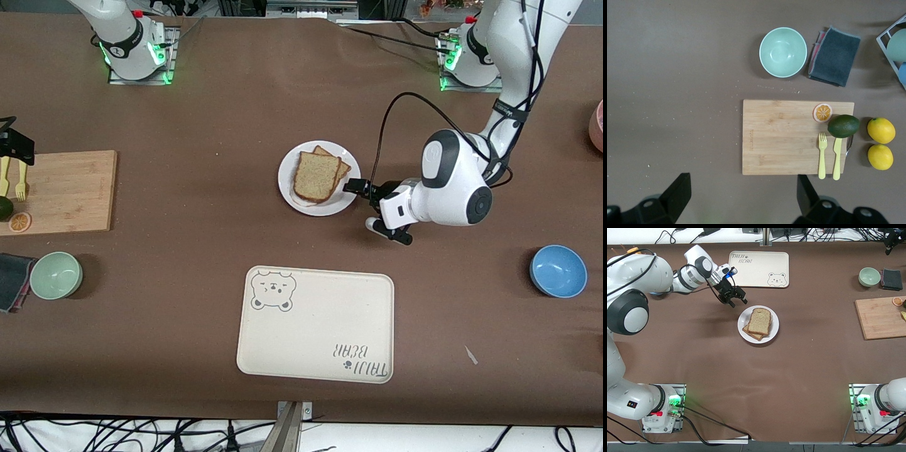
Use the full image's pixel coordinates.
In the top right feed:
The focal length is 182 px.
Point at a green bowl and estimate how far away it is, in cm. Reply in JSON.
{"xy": [783, 52], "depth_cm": 48.7}
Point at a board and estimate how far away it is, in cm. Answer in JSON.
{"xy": [789, 135], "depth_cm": 54.2}
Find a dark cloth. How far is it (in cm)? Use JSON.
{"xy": [834, 55], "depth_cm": 49.5}
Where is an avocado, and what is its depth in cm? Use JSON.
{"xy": [844, 125], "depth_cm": 48.4}
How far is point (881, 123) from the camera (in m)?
0.526
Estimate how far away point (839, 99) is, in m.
0.542
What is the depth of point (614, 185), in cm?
56.0
